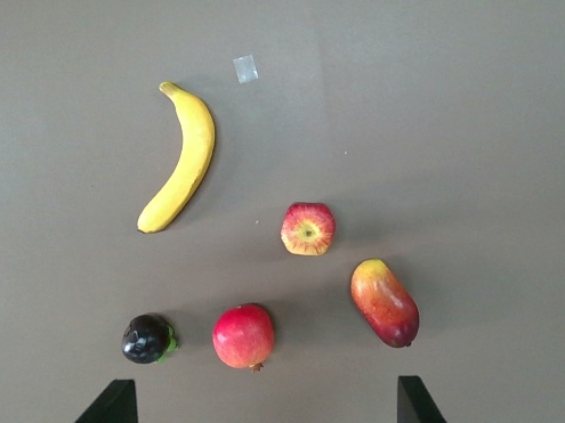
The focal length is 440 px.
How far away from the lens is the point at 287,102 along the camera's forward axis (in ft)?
1.81

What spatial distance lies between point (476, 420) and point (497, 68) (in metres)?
0.47

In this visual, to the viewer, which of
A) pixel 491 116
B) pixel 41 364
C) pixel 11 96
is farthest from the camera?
pixel 41 364

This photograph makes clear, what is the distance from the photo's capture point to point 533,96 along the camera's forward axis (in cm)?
52.9

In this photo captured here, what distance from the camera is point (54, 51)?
0.56 m

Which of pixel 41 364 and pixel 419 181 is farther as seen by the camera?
pixel 41 364

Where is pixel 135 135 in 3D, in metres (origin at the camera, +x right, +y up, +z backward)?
(-0.187, 0.097, -0.571)

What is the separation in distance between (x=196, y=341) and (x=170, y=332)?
0.04m

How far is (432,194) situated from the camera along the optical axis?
1.828 feet

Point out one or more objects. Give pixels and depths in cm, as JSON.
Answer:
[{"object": "small red apple", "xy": [307, 228], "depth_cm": 51.5}, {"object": "curved yellow banana", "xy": [183, 160], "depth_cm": 53.9}]

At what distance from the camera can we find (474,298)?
22.66 inches

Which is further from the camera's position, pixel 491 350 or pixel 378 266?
pixel 491 350

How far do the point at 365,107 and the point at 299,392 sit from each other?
39.8 centimetres

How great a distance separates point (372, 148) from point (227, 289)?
10.44 inches

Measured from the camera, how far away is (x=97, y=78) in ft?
1.84

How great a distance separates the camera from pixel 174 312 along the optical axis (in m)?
0.61

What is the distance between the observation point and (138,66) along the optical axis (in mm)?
556

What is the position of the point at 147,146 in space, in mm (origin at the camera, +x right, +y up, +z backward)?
(-172, 83, -573)
